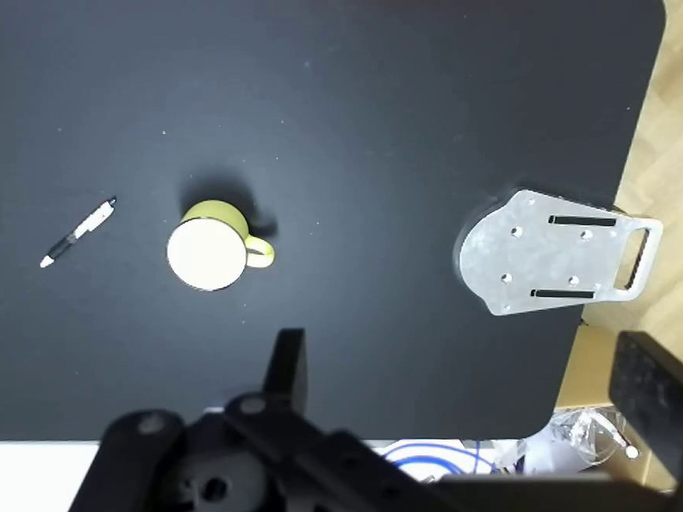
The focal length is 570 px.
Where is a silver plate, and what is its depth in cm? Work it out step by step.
Pixel: (543, 256)
Edge pixels: (541, 309), (568, 200)
Span in pixels = sqrt((568 - 541)^2 + (309 - 200)^2) = 112 px
Physical span: about 16.6 cm
Depth = focal length * physical span / span in pixels = 570 * 16.6 / 112 = 84.5 cm
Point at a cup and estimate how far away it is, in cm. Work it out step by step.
Pixel: (214, 244)
Edge pixels: (180, 279), (246, 221)
Span in pixels = sqrt((246 - 180)^2 + (279 - 221)^2) = 88 px
Physical span: about 10.8 cm
Depth = focal length * physical span / span in pixels = 570 * 10.8 / 88 = 70.0 cm
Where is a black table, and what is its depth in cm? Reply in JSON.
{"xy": [360, 132], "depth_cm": 71.9}
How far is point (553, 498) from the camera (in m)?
0.09
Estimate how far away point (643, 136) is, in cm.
154.6
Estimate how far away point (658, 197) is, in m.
1.63
